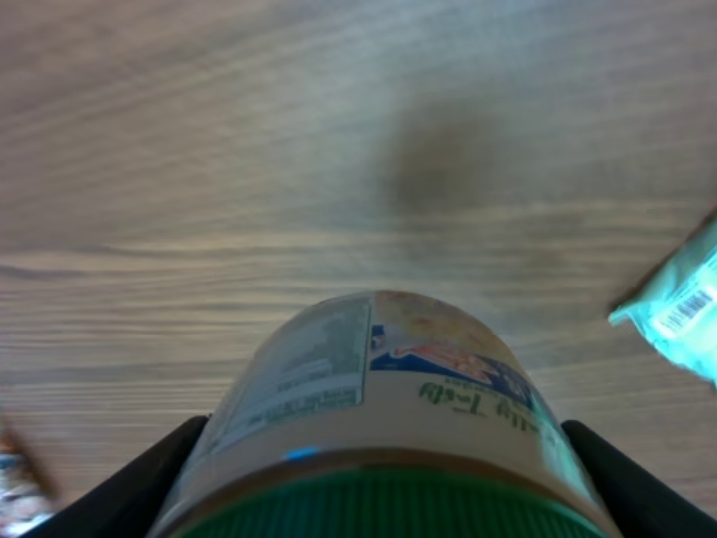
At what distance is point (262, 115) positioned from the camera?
0.230 m

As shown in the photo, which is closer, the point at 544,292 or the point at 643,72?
the point at 643,72

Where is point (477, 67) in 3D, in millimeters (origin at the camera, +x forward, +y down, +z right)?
(208, -88, 52)

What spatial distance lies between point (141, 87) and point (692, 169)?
25.8 centimetres

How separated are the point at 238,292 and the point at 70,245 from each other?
0.094 metres

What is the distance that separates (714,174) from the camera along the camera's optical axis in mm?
205

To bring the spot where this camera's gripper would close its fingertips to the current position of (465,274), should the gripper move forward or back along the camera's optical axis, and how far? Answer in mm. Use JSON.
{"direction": "forward", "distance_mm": 145}

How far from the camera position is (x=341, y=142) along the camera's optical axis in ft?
0.749

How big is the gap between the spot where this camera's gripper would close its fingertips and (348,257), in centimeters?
15.8

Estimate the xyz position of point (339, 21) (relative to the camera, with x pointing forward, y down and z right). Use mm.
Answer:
(211, -108, -8)

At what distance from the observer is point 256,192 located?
9.57 inches

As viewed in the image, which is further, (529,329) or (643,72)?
(529,329)

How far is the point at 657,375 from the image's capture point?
0.790ft

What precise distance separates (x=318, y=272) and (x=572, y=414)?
0.517 feet

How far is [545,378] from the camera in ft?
0.825

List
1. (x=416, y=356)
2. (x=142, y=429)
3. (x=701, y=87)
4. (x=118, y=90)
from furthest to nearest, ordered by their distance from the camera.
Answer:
(x=142, y=429)
(x=118, y=90)
(x=701, y=87)
(x=416, y=356)

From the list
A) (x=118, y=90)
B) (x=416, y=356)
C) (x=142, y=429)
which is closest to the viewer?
(x=416, y=356)

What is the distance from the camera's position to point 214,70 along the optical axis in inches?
8.94

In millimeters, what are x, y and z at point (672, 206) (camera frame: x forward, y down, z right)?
(213, -29, 146)

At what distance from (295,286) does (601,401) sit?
17.5 centimetres

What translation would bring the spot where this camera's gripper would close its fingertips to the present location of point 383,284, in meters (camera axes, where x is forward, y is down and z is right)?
(0.154, -0.026, 0.006)

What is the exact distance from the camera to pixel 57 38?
23.4cm

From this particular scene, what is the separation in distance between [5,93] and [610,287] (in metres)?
0.312

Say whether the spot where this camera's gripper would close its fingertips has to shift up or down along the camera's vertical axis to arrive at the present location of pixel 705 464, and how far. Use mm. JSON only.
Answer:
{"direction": "down", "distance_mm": 74}

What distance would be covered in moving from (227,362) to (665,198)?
0.241 m

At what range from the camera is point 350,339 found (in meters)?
0.080

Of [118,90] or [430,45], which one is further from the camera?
[118,90]
